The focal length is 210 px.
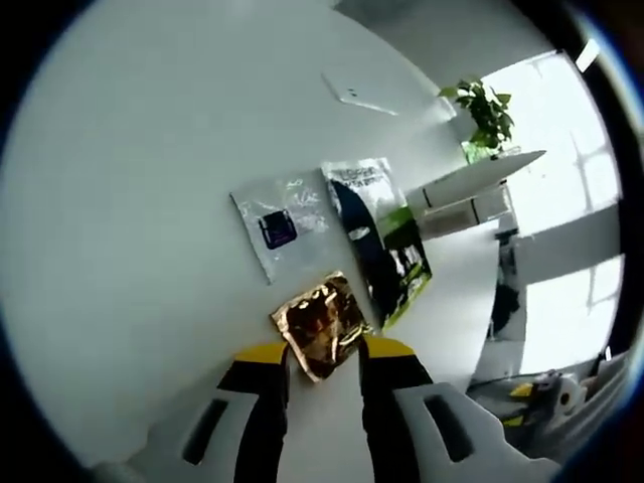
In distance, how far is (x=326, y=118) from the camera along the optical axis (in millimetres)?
197

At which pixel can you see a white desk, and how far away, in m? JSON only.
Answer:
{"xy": [458, 292], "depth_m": 0.312}

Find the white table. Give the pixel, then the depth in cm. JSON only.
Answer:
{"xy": [150, 252], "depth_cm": 8.7}

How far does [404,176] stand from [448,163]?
0.316 metres

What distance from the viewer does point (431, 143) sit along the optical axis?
1.356 ft

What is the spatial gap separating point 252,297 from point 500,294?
190.2cm

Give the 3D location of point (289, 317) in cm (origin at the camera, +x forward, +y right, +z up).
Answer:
(12.6, -2.3, -4.7)

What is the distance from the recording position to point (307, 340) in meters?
0.128

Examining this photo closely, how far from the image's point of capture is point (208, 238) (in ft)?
0.361

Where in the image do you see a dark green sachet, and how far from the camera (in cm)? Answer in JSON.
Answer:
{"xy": [381, 242], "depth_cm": 19.1}

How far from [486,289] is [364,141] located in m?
0.551

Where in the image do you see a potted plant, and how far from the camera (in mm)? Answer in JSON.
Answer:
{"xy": [485, 111], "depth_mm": 612}

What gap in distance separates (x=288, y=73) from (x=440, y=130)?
1.881 ft

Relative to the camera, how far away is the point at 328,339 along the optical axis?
0.451ft

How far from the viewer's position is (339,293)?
15.3 centimetres

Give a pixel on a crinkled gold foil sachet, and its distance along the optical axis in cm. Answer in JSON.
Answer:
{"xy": [319, 324], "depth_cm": 13.6}

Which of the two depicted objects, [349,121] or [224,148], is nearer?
[224,148]

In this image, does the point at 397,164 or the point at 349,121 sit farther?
the point at 397,164

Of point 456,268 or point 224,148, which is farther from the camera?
point 456,268

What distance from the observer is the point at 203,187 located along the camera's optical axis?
11.3cm

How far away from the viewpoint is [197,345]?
9.2 cm

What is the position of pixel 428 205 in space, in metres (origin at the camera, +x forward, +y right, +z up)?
(0.213, 0.112, 0.039)

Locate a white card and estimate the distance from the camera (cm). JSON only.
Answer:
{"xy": [357, 91], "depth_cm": 26.2}
